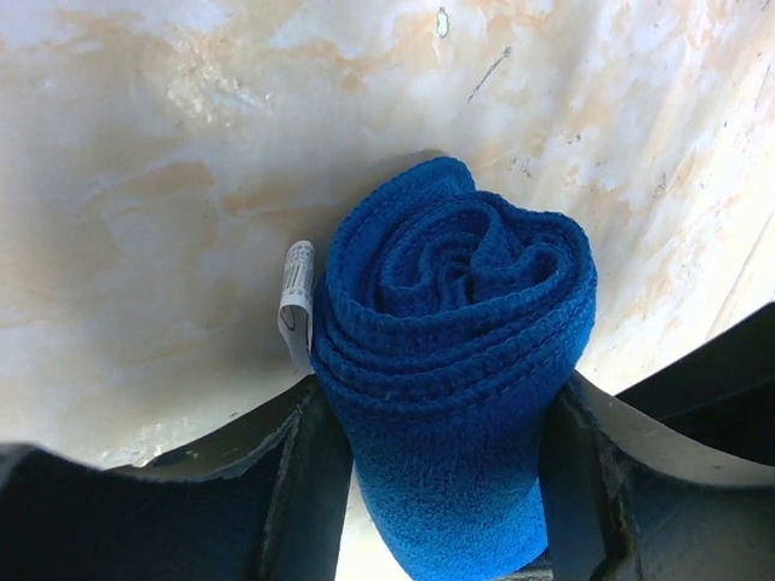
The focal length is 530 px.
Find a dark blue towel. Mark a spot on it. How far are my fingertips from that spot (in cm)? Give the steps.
Where the fingertips would meet: pixel (442, 358), depth ~ 14.9 cm
Dark blue towel: pixel (457, 289), depth ~ 11.6 cm
Ahead = object depth - fingertip depth = 11.6 - 14.9 = -3.3 cm
Right of the fingertips ~ 0.3 cm
Down from the fingertips ~ -1.9 cm
Distance = sqrt(ahead**2 + right**2 + down**2) = sqrt((-3.3)**2 + 0.3**2 + (-1.9)**2) = 3.8 cm
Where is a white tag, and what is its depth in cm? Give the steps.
Location: (296, 295)
Edges: (294, 365), (296, 242)
Span in pixels = sqrt((296 - 294)**2 + (365 - 242)**2) = 123 px
Actual span ~ 2.8 cm
Distance = focal length * actual span / span in pixels = 530 * 2.8 / 123 = 12.1 cm
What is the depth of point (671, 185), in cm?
26.0
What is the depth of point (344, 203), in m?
0.126
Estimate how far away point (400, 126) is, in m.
0.126
